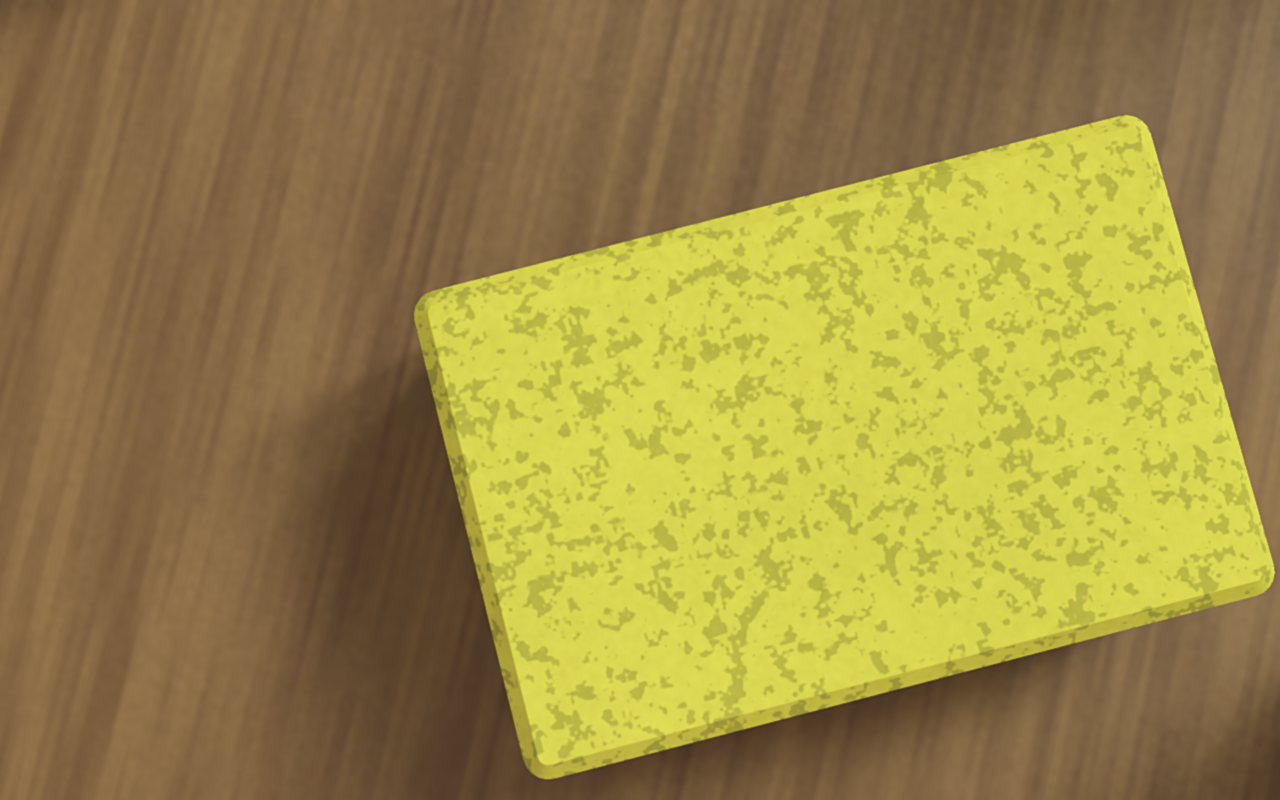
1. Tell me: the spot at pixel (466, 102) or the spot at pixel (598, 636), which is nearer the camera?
the spot at pixel (598, 636)
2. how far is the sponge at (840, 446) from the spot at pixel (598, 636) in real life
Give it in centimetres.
3.8 cm
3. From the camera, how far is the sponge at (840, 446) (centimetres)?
20.1 cm
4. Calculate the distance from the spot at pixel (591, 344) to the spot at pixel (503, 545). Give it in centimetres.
2.7 cm
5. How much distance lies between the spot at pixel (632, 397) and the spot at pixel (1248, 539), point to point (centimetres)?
7.8 cm
